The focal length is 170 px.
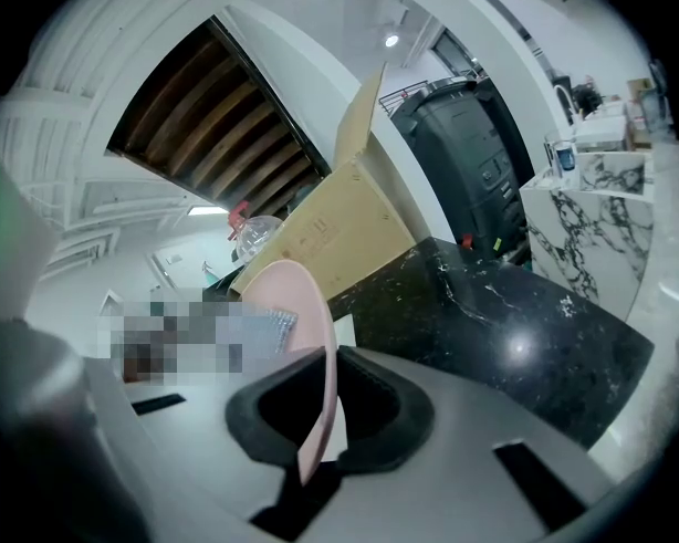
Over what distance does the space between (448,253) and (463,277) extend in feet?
0.324

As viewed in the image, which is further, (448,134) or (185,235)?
(185,235)

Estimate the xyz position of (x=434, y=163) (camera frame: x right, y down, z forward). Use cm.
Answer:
(44.2, -50.3, 63.2)

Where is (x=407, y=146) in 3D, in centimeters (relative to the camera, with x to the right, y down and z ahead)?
(26.6, -48.6, 53.1)

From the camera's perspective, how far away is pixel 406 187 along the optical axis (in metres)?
0.592

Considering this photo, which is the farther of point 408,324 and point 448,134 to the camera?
point 448,134

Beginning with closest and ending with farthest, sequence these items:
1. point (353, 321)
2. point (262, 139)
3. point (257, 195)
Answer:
point (353, 321)
point (262, 139)
point (257, 195)

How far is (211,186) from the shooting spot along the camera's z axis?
154.7 cm

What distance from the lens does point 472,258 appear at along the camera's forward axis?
10.52 inches

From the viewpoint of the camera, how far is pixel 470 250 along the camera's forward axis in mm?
287

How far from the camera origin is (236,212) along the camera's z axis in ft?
1.918

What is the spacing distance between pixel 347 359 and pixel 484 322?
0.192 metres

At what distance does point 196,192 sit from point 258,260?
1.832 m

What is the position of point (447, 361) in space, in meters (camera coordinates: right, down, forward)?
(0.127, 0.106, 0.164)

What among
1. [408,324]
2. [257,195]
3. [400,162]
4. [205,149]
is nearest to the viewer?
[408,324]

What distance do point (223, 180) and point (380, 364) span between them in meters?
2.270

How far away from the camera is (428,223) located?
64.1 centimetres

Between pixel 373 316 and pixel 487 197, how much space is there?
821 mm

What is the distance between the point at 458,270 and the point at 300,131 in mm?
2174

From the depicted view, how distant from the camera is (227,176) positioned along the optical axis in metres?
1.528

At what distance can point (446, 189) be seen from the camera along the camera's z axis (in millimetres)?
664

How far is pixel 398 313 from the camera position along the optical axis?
0.287 meters

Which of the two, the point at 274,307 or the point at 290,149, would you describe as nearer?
the point at 274,307
